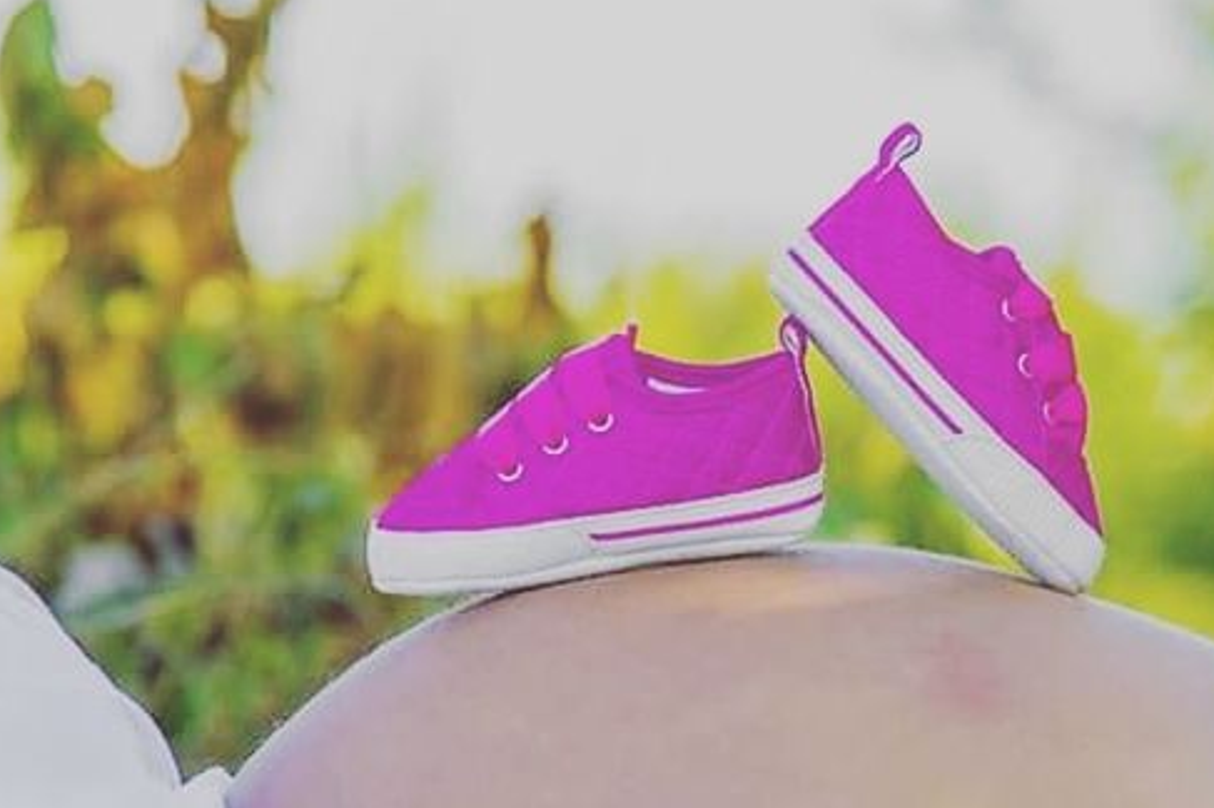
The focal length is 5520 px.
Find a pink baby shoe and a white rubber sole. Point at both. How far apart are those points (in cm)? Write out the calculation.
Pink baby shoe: pixel (955, 362), depth ≈ 146.6 cm
White rubber sole: pixel (587, 542), depth ≈ 145.1 cm
Difference in the image plane ≈ 10.8 cm
Depth difference = 146.6 - 145.1 = 1.5 cm
Distance = √(difference in the image plane² + depth difference²) = √(10.8² + 1.5²) = 10.9 cm
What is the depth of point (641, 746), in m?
1.376
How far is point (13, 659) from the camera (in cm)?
137.4
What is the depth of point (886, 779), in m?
1.358
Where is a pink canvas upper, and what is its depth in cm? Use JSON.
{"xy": [619, 437], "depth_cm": 146.2}
